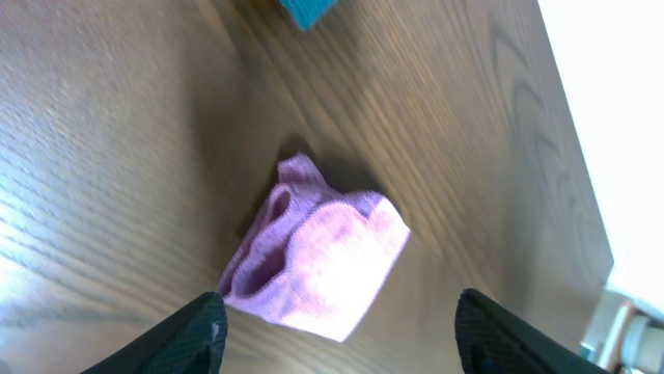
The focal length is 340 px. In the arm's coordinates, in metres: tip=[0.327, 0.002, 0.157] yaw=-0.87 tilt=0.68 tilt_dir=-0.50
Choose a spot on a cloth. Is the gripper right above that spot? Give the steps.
Cloth: at (305, 273)
Spot straight below the gripper: (182, 191)
Offset right in the picture ~ 0.068 m
Offset up in the picture ~ -0.061 m
Picture right, in the arm's axes = (cos(yaw), sin(yaw)) = (cos(-0.87), sin(-0.87)) = (0.645, -0.764)
Picture up, in the arm's axes = (-sin(yaw), cos(yaw)) = (0.764, 0.645)
Move = offset right * picture right + offset up * picture up = 0.068 * (0.645, -0.764) + (-0.061) * (0.764, 0.645) = (-0.003, -0.091) m
New position = tip + move = (0.327, 0.002) + (-0.003, -0.091) = (0.324, -0.089) m
Length of the move = sqrt((-0.003)**2 + (-0.091)**2) = 0.091 m
Lined up (within 0.02 m)? 0.091 >= 0.02, so no
